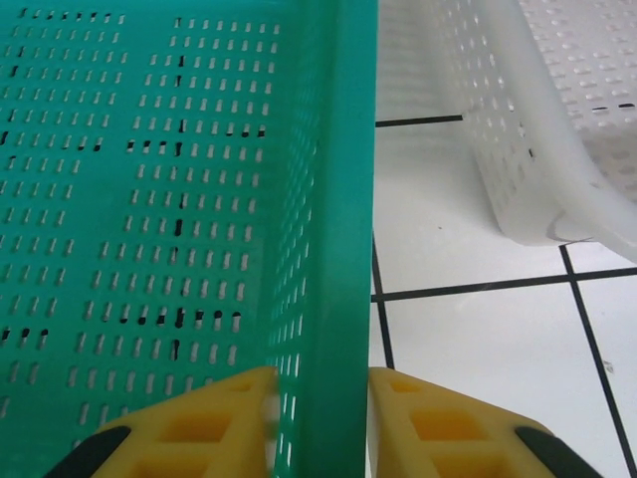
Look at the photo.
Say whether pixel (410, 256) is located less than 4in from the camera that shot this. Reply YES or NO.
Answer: NO
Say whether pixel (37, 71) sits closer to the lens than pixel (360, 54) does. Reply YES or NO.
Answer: NO
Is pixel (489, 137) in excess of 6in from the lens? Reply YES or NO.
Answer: YES
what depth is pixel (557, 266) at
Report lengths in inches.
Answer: 7.8in
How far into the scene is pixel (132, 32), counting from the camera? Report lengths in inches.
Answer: 9.5in
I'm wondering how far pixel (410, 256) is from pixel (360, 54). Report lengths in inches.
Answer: 4.4in
